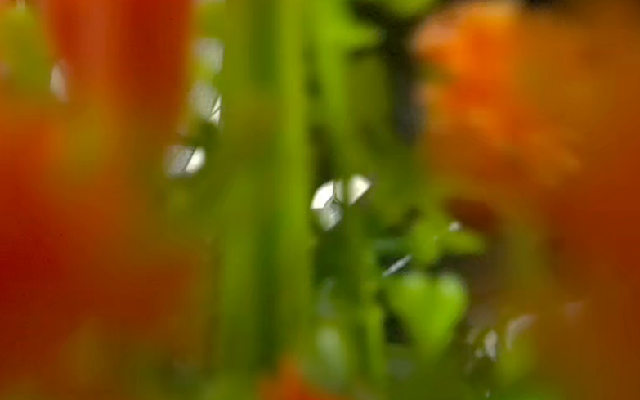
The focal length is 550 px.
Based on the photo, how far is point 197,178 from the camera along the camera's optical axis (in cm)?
2.6

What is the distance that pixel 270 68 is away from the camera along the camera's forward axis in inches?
1.06

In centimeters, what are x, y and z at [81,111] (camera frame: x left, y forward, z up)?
(1.1, 2.5, 0.4)

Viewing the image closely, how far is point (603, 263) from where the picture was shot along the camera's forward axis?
0.03 metres

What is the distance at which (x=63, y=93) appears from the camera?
0.081 feet

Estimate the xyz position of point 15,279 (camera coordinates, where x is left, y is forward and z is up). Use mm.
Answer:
(14, 25, -3)

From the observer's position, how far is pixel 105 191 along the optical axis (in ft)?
0.08

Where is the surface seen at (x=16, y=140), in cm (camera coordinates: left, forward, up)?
(1.4, 2.4, 0.3)

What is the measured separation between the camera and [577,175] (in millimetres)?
27

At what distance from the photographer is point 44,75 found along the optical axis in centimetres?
2.5

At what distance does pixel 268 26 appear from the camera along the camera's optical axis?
27mm

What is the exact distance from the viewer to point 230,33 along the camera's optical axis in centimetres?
2.6

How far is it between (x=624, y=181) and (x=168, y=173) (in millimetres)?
21
